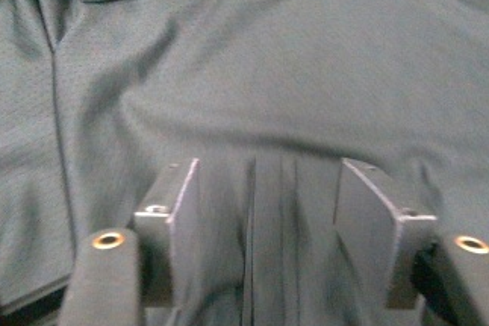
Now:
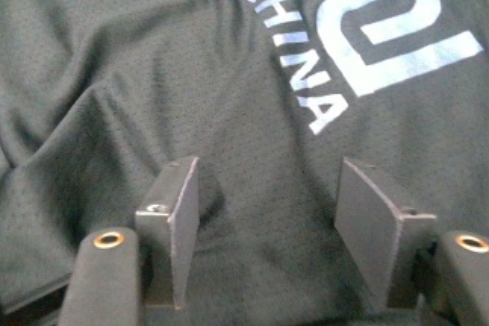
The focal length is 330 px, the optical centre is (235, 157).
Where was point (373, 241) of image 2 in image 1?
on the gripper
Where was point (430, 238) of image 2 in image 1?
on the gripper
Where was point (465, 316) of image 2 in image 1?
on the gripper
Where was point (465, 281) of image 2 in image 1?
on the gripper
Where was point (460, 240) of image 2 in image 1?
on the gripper
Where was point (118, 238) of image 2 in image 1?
on the gripper
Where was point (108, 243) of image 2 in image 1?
on the gripper
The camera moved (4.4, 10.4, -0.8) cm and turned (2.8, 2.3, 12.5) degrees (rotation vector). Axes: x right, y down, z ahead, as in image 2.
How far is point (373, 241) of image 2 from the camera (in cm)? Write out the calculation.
Match in image 1: it moves with the camera, so can't triangulate
Depth by eye ≈ 7.7 cm
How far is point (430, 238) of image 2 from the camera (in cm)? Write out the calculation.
Match in image 1: it moves with the camera, so can't triangulate
Depth by eye ≈ 6.8 cm
